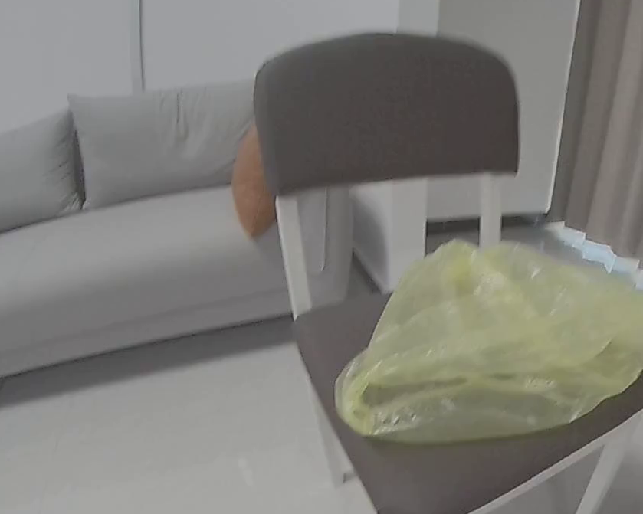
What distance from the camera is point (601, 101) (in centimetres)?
162.3

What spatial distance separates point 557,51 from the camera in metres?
1.78

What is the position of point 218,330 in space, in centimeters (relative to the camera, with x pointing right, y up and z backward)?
(-36.1, -24.0, -141.2)

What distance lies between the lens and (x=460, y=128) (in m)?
0.55

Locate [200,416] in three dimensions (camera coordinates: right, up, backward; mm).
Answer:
(-337, -397, -1036)

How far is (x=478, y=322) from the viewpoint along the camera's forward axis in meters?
0.34

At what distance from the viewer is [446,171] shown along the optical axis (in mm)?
572

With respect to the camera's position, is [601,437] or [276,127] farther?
[276,127]

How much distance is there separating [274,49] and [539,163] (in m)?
1.47

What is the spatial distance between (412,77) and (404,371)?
39.3 centimetres

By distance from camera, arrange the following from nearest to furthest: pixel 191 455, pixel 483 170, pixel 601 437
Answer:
pixel 601 437, pixel 483 170, pixel 191 455

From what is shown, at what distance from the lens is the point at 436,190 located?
191.6cm

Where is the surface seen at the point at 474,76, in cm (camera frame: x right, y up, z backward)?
(20.0, 26.9, -53.6)

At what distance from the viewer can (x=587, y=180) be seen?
5.851ft

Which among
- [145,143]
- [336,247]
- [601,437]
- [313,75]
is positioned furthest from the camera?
[145,143]

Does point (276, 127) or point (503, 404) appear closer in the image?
point (503, 404)

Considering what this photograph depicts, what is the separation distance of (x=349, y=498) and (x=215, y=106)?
126.3 cm

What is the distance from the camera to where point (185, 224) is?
1130 millimetres

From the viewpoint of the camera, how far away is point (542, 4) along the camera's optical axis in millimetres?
1678

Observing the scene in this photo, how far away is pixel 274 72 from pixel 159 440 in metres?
0.89

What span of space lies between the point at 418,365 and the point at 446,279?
13.4 centimetres

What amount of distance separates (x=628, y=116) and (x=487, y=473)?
1921 millimetres

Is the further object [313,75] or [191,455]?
[191,455]
